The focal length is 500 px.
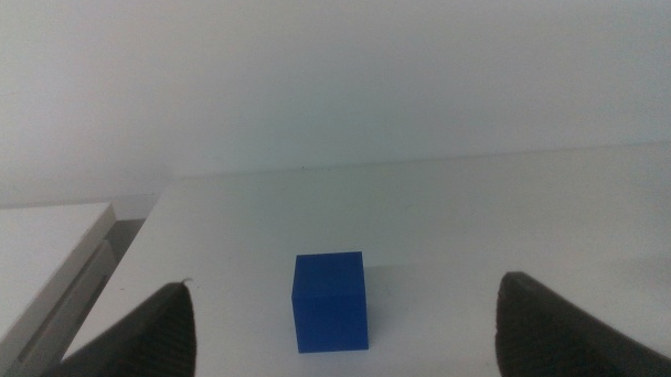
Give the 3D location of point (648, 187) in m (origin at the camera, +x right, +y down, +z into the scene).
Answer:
(0.329, -0.001, 0.533)

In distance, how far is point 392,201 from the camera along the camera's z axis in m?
0.549

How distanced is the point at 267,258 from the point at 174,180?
0.232 metres

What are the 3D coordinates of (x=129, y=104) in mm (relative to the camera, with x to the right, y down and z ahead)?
(-244, -100, 592)

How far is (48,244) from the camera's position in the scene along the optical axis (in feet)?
1.690

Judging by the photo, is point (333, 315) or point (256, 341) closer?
point (333, 315)

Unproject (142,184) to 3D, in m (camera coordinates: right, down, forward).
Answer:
(-0.248, -0.005, 0.641)

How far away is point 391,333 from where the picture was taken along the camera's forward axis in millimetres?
371

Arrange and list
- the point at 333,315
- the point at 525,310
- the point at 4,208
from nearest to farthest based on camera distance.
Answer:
the point at 525,310, the point at 333,315, the point at 4,208

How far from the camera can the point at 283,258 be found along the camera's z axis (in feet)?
1.530

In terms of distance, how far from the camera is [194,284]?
43.9 centimetres

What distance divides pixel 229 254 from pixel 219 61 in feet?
0.755

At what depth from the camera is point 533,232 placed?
0.475 meters

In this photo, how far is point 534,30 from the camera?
0.566 metres

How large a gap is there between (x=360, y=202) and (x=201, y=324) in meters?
0.226

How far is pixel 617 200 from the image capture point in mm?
517

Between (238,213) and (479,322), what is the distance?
28.4 centimetres

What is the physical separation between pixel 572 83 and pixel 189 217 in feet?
1.536

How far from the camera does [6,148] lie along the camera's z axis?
2.013 feet

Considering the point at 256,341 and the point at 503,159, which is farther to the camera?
the point at 503,159

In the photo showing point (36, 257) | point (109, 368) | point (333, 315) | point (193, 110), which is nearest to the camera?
point (109, 368)

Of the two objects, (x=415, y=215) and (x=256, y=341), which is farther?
(x=415, y=215)

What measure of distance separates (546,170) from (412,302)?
0.285 meters
